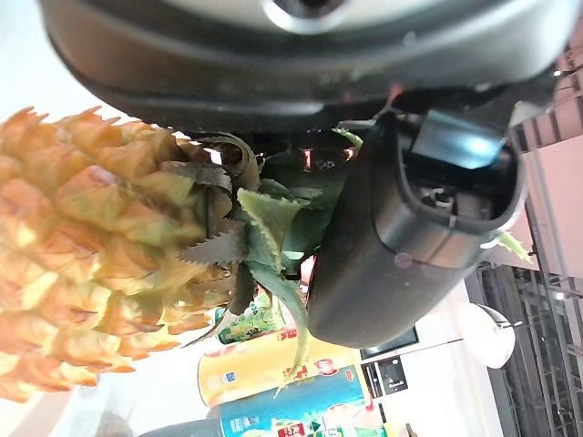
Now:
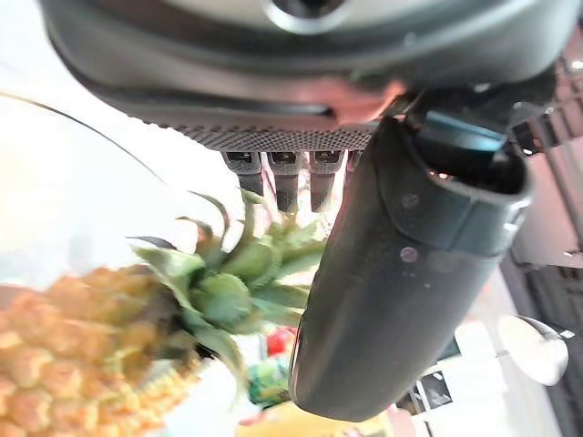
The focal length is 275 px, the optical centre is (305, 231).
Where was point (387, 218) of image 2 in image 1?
on the gripper
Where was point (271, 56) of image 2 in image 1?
on the gripper
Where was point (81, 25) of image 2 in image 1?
on the gripper
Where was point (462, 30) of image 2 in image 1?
on the gripper
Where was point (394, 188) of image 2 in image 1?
on the gripper
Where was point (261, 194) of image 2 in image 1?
hidden
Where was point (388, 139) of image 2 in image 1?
on the gripper
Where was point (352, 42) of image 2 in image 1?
on the gripper
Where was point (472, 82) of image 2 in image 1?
on the gripper
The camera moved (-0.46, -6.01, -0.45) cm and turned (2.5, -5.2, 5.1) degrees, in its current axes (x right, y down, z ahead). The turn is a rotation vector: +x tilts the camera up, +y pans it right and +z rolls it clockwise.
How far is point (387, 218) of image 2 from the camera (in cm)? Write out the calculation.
Match in image 1: it moves with the camera, so can't triangulate
Estimated depth ≈ 5.5 cm
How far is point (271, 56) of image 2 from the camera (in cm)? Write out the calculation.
Match in image 1: it moves with the camera, so can't triangulate
Estimated depth ≈ 4.3 cm
